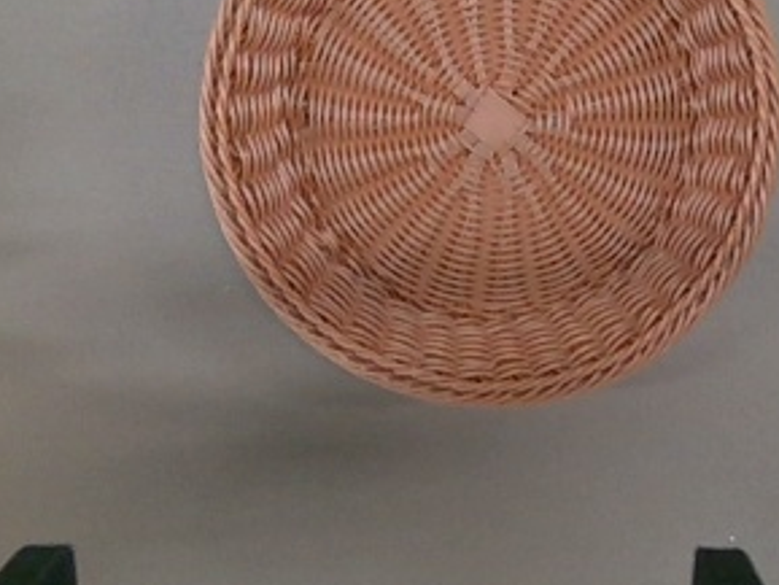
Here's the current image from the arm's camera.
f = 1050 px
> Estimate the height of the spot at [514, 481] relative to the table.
0.000 meters
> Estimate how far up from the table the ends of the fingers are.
0.430 meters
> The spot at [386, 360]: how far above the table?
0.052 meters
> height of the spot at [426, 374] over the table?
0.054 meters
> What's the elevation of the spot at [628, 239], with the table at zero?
0.018 meters
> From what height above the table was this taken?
0.581 meters
